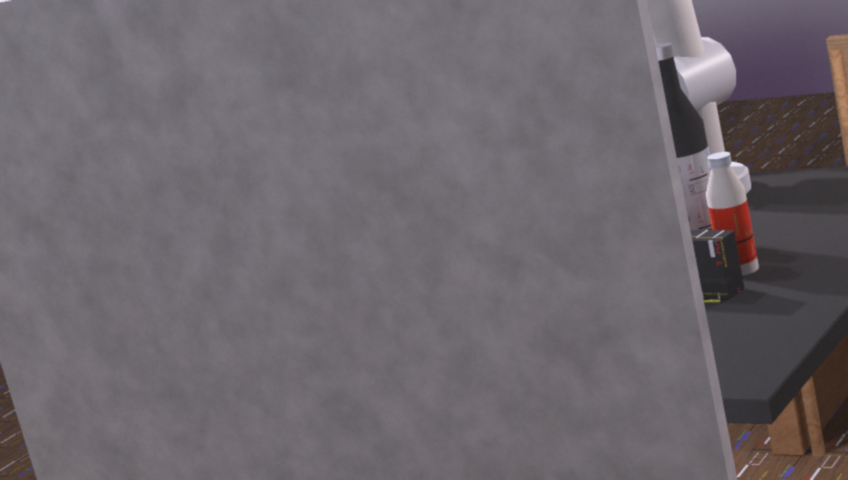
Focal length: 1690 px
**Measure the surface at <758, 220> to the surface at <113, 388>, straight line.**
Approximately 0.96 meters.

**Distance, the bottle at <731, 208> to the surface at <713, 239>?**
Somewhere around 0.08 meters.

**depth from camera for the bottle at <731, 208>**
The bottle at <731, 208> sits about 2.23 meters away.

